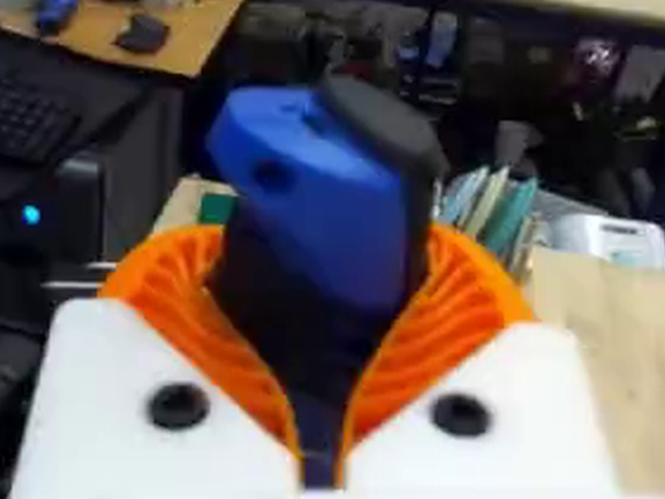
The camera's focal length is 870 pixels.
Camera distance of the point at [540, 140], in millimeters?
2390 millimeters from the camera.

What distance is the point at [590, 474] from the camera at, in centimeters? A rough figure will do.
It's roughly 9 centimeters from the lens.

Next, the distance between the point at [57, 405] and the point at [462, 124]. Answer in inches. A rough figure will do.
~96 inches

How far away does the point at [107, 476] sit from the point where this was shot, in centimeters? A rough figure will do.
About 8 centimeters from the camera.

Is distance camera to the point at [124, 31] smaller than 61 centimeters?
No

